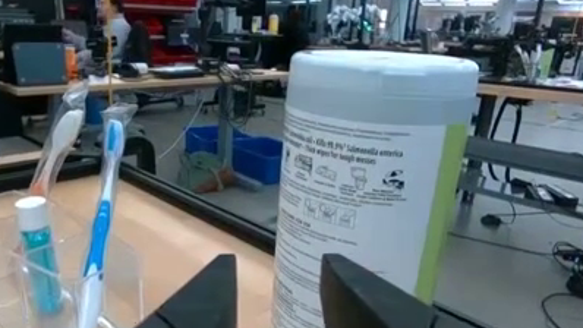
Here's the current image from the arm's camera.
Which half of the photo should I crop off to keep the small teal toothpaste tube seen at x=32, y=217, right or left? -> Right
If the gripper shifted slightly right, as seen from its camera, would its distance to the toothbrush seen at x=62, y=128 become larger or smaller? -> Larger
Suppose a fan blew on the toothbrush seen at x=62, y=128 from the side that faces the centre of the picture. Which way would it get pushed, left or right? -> Left
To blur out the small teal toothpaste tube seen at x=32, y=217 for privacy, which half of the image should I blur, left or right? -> Left
